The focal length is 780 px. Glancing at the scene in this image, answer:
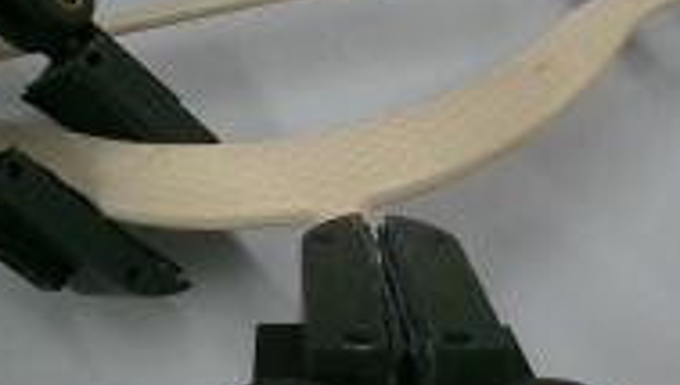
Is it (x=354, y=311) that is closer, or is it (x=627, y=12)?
(x=354, y=311)

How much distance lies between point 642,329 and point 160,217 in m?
0.093

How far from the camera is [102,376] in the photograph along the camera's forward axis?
0.150 meters

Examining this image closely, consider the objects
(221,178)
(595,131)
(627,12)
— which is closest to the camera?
(221,178)

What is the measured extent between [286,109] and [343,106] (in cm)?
1.3

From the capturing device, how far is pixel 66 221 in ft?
0.387

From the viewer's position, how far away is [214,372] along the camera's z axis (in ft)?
0.490

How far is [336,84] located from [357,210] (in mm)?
76

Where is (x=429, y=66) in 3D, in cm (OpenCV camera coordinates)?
(2.0, -2.9, 18.2)

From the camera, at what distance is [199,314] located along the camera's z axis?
0.155m

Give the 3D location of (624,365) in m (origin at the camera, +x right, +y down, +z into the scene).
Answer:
(0.052, 0.032, 0.146)

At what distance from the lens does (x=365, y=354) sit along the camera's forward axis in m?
0.074

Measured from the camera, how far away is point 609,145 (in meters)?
0.169

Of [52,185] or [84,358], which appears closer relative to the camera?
[52,185]

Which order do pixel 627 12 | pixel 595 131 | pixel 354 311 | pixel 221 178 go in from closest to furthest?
pixel 354 311 → pixel 221 178 → pixel 627 12 → pixel 595 131

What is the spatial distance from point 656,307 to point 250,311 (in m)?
0.078

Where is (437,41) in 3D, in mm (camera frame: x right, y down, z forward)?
(22, -35, 186)

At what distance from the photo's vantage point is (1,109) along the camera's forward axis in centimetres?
18.3

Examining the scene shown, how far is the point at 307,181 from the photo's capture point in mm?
112

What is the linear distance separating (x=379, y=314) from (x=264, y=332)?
1.3 cm

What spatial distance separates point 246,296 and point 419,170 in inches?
2.32

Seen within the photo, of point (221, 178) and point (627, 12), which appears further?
point (627, 12)

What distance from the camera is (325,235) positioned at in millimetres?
97
